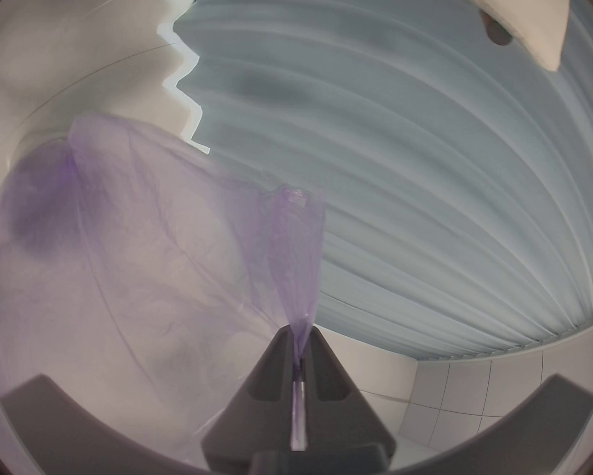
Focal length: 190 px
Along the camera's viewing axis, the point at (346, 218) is 70.2 cm out.
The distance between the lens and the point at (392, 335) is 154.4 cm.
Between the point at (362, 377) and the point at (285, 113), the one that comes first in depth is the point at (285, 113).
